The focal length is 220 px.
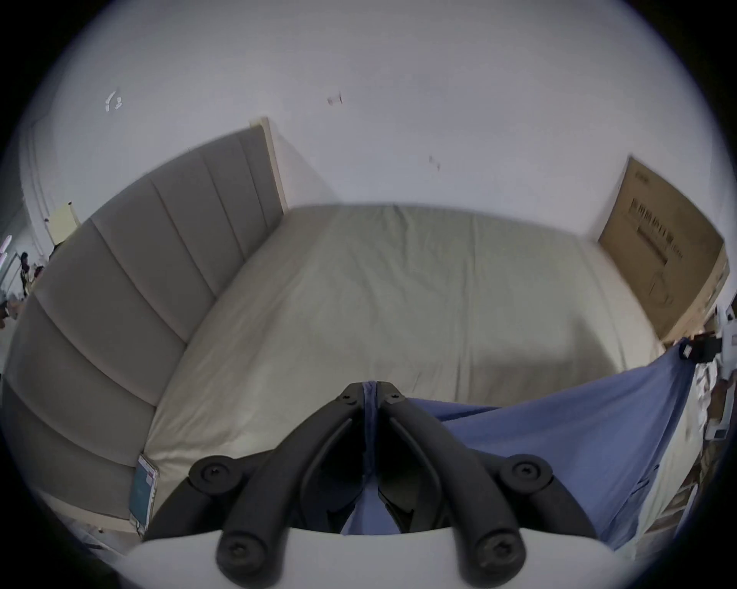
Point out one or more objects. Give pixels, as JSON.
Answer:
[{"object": "blue shirt", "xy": [578, 430]}]

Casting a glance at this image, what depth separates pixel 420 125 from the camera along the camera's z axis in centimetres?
55.3

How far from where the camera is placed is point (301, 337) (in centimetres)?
39.8

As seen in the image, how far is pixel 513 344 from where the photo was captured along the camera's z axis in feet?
1.186

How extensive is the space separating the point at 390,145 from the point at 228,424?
855mm

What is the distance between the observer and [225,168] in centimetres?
43.5

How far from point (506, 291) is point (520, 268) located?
0.125 metres

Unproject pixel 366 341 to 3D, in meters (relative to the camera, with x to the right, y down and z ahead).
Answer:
(-0.004, 0.083, 0.386)

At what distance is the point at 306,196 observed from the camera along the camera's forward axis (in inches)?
31.31

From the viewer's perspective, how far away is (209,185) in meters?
0.397

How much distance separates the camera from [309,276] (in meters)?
0.515

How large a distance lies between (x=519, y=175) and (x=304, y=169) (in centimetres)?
79.9

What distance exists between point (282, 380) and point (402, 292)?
295 millimetres

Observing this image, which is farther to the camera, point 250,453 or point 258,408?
point 258,408

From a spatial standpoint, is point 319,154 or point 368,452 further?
point 319,154

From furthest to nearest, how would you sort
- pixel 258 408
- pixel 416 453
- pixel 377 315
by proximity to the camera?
pixel 377 315
pixel 258 408
pixel 416 453

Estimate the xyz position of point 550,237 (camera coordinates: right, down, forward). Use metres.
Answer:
(0.700, -0.224, 0.632)

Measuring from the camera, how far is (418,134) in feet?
1.889
